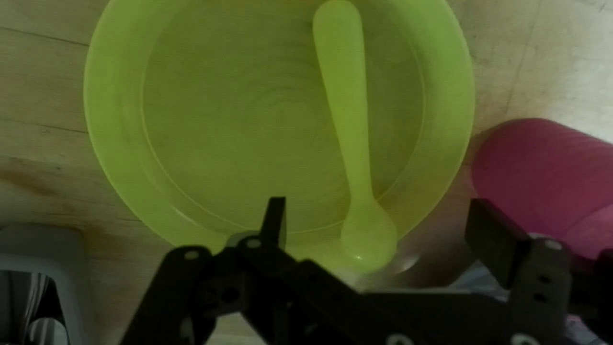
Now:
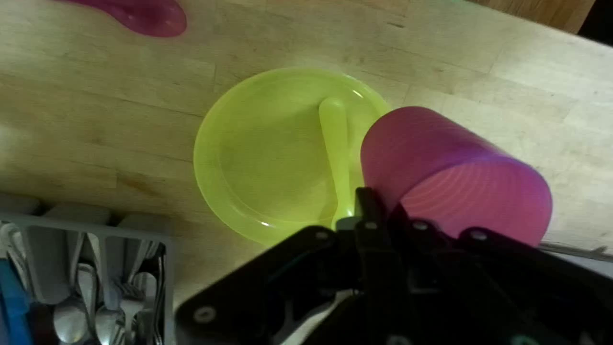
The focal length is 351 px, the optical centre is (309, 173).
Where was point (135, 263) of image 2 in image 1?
[26, 309]
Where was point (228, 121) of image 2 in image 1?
[151, 55]
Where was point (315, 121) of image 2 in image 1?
[306, 52]
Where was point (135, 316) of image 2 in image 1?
out of view
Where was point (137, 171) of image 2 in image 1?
[9, 154]
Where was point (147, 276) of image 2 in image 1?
[54, 323]
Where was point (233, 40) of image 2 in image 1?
out of view
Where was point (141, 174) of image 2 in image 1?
[16, 158]
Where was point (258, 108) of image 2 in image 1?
[203, 27]
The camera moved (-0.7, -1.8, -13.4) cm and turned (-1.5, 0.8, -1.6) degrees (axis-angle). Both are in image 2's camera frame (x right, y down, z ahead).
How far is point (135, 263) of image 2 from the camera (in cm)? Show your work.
Same point in image 1: (26, 309)
Lens distortion: small
Without the rotation = (26, 309) rotated by (1.5, -0.8, 1.6) degrees = (17, 292)
Shift in x = 17 - 135 = -118 px
Pixels from centre = 17 - 309 = -292 px
Depth = (focal length · move right - pixels from centre · move ahead) / shift = (351 · (-0.7) - (-292) · (-13.4)) / (-118) = (-245.7 - 3912.8) / (-118) = -4158.5 / (-118) = 35.2 cm
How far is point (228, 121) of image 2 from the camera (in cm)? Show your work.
Same point in image 1: (151, 55)
Lens distortion: small
Without the rotation = (151, 55) rotated by (1.5, -0.8, 1.6) degrees = (147, 39)
Shift in y = 39 - 121 = -82 px
Pixels from centre = 39 - 173 = -134 px
Depth = (focal length · move down - pixels from centre · move ahead) / shift = (351 · (-1.8) - (-134) · (-13.4)) / (-82) = (-631.8 - 1795.6) / (-82) = -2427.4 / (-82) = 29.6 cm
